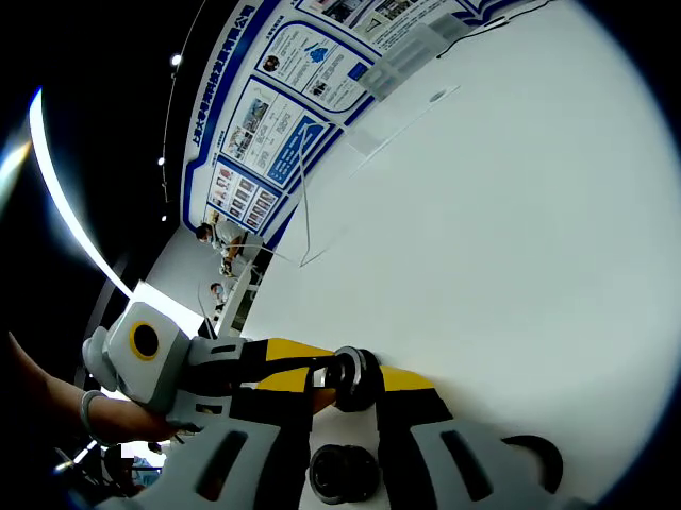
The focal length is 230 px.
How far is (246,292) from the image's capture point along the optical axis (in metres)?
1.998

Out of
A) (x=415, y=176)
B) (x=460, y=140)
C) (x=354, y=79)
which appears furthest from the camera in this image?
(x=354, y=79)

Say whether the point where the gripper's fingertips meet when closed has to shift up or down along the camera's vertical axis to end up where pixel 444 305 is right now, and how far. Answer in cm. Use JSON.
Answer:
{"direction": "up", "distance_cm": 3.8}

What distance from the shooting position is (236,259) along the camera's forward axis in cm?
209.1

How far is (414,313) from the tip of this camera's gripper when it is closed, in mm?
50

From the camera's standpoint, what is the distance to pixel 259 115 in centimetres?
186.9

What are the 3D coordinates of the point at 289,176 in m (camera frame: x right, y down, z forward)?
(-0.658, -1.043, 2.527)

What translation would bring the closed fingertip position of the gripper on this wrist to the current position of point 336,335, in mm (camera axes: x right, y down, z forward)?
(-11, 2, 68)

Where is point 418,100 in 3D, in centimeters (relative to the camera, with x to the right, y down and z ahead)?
(15.4, -34.0, 36.1)

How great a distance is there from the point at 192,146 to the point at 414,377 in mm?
3451

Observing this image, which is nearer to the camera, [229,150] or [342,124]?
[342,124]

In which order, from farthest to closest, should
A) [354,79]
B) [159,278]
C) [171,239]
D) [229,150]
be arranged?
[171,239]
[159,278]
[229,150]
[354,79]

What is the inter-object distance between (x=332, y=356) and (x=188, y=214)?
450.7cm

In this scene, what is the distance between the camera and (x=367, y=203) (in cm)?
29.5

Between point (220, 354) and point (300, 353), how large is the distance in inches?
2.54

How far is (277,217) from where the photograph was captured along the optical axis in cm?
313.6

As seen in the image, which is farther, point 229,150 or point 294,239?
point 229,150

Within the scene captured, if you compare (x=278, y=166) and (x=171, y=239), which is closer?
(x=278, y=166)

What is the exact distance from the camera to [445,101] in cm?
25.6

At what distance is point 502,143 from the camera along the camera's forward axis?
0.127 metres

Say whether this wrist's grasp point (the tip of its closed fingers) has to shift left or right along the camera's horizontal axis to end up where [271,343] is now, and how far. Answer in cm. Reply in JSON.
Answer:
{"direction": "left", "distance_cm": 5.6}

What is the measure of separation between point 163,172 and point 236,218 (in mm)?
1542

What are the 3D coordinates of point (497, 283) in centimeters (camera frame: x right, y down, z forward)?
(7.6, 1.0, 9.4)

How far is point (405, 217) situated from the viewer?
197 mm

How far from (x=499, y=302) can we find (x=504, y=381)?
0.126 feet

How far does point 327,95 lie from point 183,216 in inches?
141.08

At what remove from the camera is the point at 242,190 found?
2813 mm
